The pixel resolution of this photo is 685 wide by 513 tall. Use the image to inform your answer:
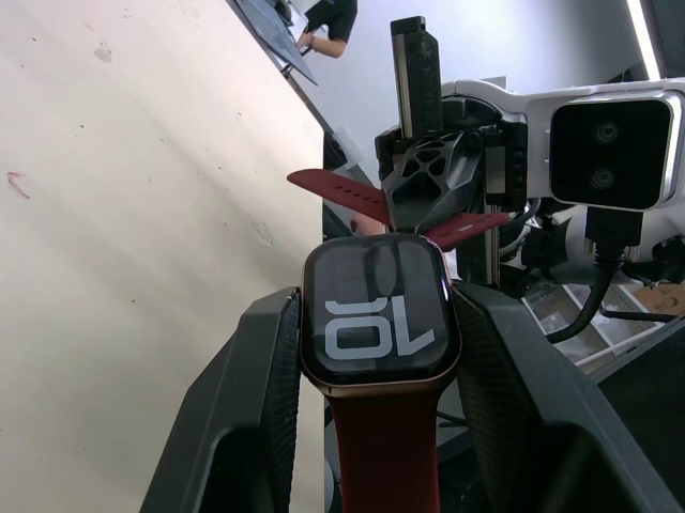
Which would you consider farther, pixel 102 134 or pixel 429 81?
pixel 102 134

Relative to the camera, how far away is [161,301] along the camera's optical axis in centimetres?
19.2

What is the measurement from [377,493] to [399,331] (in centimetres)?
3.6

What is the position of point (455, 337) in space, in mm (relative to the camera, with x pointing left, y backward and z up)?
(-23, -86, -16)

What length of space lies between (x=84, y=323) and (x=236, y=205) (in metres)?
0.155

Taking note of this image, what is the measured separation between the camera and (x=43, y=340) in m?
0.140

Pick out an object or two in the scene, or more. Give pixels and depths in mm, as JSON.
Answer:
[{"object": "watch", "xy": [380, 311], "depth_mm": 91}]

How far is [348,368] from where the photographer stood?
0.273 ft

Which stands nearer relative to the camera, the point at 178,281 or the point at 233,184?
the point at 178,281

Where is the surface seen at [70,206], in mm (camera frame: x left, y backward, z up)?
(117, -179, 22)

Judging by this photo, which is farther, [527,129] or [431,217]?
[527,129]

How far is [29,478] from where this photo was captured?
0.117 metres

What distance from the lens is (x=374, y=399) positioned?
0.088 meters

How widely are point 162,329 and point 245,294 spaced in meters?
0.069

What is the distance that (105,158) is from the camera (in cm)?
21.2

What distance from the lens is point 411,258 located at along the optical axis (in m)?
0.099

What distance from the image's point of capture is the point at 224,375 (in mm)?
67

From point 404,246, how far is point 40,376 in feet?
0.404
